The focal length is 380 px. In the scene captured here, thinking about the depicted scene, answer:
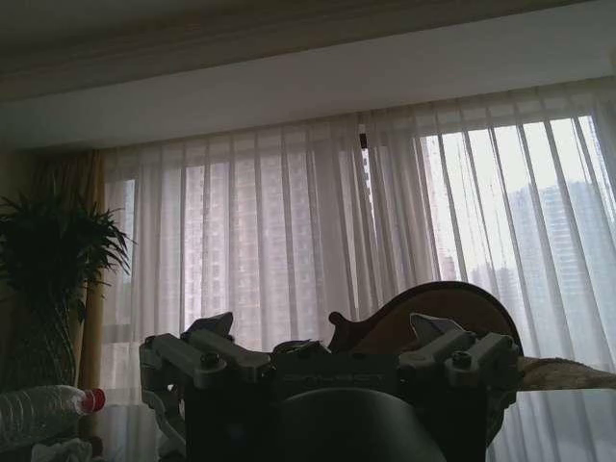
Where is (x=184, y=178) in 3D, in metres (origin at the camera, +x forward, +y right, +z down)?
(2.796, -0.886, -0.406)

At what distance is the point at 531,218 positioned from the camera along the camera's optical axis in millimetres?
2356

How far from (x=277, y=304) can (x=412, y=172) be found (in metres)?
1.273

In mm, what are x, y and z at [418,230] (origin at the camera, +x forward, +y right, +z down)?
(2466, 753, -17)

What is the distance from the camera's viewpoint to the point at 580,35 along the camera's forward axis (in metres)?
1.867

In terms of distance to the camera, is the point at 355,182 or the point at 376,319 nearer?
the point at 376,319

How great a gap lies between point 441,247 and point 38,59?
2600 mm

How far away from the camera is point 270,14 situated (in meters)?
1.869

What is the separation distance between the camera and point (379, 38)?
1802 millimetres

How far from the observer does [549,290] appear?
7.337ft

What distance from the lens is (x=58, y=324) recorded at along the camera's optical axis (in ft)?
6.374

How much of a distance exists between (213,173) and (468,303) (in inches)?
76.02

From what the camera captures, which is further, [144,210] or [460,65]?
[144,210]

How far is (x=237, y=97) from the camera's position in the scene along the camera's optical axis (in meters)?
2.241

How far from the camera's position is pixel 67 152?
2803mm

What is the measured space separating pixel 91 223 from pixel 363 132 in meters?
1.853

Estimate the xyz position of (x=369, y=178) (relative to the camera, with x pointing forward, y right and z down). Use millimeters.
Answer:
(2606, 454, -377)

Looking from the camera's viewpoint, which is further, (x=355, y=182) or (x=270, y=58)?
(x=355, y=182)

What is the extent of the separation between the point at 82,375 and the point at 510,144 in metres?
3.249

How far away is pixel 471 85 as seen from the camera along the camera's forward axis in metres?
2.279

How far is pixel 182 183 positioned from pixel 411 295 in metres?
1.863
